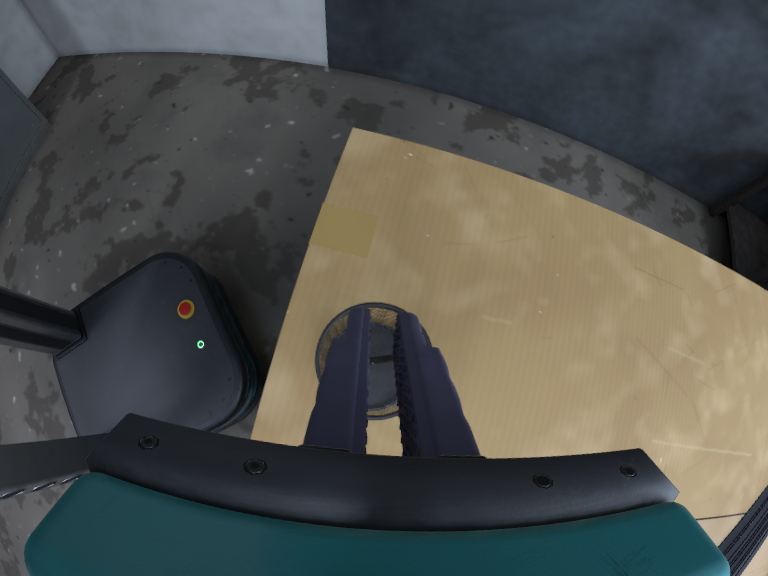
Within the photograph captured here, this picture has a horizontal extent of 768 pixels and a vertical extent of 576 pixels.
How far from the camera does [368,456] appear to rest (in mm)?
73

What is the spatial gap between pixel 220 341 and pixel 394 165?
25.40 inches

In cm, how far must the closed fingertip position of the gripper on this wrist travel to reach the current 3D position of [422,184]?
24.1

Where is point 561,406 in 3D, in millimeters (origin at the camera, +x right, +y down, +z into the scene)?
(184, 123, 352)

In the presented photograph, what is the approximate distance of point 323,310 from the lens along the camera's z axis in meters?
0.359

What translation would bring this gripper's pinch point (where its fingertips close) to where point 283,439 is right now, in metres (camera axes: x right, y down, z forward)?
(-0.092, 0.117, 0.119)

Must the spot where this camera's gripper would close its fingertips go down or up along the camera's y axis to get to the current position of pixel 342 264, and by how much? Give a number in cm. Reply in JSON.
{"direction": "up", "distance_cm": 4.6}

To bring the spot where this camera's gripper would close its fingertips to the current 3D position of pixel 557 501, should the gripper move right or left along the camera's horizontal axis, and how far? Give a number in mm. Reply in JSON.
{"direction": "right", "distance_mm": 36}

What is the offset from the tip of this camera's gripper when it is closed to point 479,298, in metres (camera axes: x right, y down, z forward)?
(0.097, -0.013, 0.167)

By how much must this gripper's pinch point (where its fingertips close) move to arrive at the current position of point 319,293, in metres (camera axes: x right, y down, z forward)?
(-0.061, -0.018, 0.156)

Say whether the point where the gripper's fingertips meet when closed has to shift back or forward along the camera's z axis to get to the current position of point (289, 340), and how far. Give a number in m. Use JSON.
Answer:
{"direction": "forward", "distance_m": 0.143}

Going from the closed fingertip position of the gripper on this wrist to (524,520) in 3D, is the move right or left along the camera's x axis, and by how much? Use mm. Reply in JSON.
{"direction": "right", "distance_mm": 27}

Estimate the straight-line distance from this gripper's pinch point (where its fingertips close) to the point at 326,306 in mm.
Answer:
163

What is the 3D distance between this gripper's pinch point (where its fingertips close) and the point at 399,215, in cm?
20.8

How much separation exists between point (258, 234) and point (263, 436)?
97.1 cm

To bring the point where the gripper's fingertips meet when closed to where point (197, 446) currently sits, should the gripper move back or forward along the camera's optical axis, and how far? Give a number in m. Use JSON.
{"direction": "back", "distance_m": 0.140}

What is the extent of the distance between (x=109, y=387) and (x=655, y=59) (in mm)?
1908

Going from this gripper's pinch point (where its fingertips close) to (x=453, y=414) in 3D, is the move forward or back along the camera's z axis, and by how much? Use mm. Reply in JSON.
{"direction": "back", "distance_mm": 96}

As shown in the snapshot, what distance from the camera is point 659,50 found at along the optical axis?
0.834 m

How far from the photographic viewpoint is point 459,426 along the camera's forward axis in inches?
4.11
